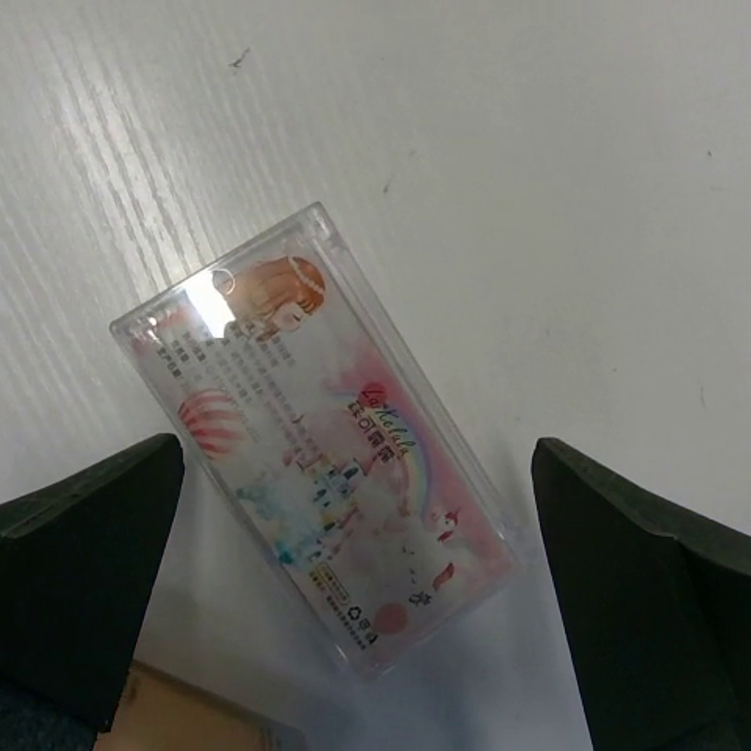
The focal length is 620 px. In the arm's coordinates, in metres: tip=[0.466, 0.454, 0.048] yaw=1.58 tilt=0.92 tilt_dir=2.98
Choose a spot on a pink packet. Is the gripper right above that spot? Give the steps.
Pink packet: pixel (319, 454)
Going straight down, the gripper lands at: (344, 444)
Error right in the picture ≈ -0.006 m
Error up in the picture ≈ -0.003 m
Picture right, in the arm's axes = (cos(yaw), sin(yaw)) = (cos(1.58), sin(1.58)) = (-0.009, 1.000)
Picture up, in the arm's axes = (-sin(yaw), cos(yaw)) = (-1.000, -0.009)
Move = error right · picture right + error up · picture up = -0.006 · (-0.009, 1.000) + (-0.003) · (-1.000, -0.009) = (0.003, -0.006) m
New position = tip + move = (0.466, 0.454) + (0.003, -0.006) = (0.469, 0.448) m
Length of the move = √(0.003² + (-0.006)²) = 0.007 m
Lined up (within 0.02 m)? 0.007 < 0.02, so yes
